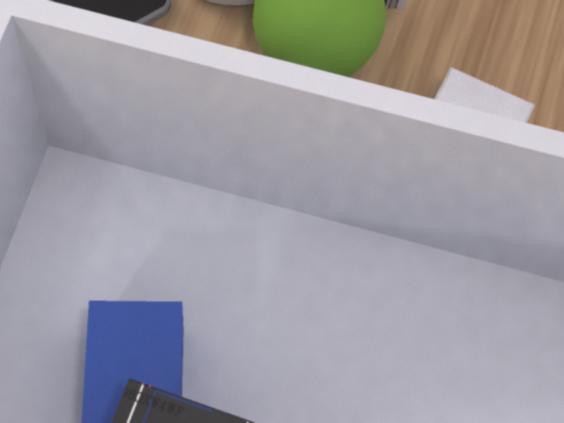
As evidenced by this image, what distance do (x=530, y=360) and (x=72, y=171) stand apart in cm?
24.5

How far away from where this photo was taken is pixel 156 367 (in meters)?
0.450

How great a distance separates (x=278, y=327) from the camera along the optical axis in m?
0.505

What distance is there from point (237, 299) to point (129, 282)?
0.174ft

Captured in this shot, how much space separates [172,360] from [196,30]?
20.4cm

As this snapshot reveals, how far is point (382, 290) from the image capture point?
20.34 inches

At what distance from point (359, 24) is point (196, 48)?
0.119 meters

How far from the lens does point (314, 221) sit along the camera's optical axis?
52.9 centimetres

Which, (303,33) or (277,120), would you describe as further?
(303,33)

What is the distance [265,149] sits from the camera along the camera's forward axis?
478mm

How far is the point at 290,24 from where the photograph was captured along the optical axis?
0.515 metres

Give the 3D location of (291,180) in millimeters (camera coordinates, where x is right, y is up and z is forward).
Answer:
(4, 15, 500)

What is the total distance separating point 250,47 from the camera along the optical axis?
571mm

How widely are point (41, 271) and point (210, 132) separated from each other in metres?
0.111

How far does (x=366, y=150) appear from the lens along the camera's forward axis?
17.92 inches

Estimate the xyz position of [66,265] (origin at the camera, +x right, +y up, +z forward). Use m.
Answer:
(-0.105, -0.027, 0.510)

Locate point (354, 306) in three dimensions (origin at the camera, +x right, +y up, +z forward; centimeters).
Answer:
(3.5, -4.6, 51.2)

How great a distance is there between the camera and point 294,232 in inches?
20.69

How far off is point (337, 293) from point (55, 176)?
0.505ft
